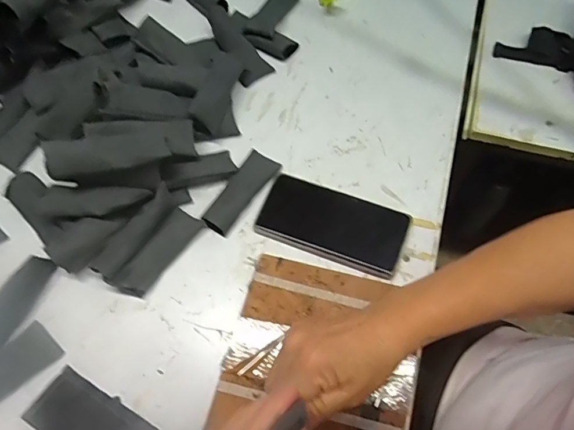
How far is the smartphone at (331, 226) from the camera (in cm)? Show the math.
Opposite edges: (263, 203), (401, 250)
Physical span parallel to the image plane ≈ 15.8 cm
Apparent span = √((401 - 263)² + (250 - 203)²) = 146 px
Focal length ≈ 440 px
Distance from the camera = focal length · physical span / apparent span = 440 · 15.8 / 146 = 47.6 cm
